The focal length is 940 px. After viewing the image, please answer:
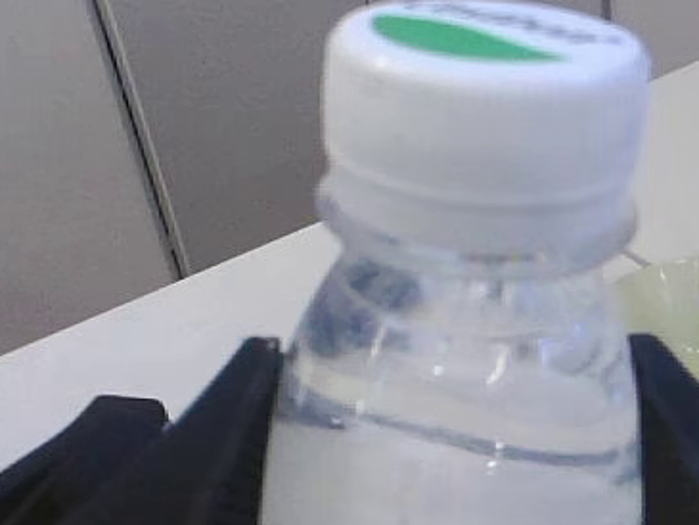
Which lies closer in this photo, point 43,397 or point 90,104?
point 43,397

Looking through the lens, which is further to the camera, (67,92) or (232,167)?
(232,167)

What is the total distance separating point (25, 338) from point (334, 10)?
0.669 meters

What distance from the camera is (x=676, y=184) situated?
84.5 centimetres

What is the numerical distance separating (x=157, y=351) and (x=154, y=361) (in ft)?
0.035

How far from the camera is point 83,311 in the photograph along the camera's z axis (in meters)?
1.455

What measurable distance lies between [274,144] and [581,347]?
4.607ft

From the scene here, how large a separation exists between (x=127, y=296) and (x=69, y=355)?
0.687 m

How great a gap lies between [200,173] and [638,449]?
1359 millimetres

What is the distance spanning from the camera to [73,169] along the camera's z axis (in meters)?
1.340

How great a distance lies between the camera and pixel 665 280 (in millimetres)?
653

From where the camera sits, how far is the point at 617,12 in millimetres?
1656

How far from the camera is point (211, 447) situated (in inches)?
3.65

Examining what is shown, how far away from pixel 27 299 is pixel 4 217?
135mm

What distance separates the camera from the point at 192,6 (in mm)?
1307

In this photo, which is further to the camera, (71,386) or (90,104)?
(90,104)

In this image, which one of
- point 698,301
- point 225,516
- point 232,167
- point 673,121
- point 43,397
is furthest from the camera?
point 232,167

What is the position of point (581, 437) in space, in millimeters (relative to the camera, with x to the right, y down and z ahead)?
(23, 18, 95)

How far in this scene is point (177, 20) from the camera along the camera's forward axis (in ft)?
4.274

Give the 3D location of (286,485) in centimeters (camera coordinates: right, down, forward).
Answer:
(-0.6, 2.2, 10.0)

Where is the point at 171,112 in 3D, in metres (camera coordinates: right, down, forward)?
(-0.251, -0.214, 1.353)

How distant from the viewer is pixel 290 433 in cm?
10.1

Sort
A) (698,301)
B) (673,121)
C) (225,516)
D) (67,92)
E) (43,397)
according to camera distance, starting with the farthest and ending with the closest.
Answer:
(67,92), (673,121), (43,397), (698,301), (225,516)
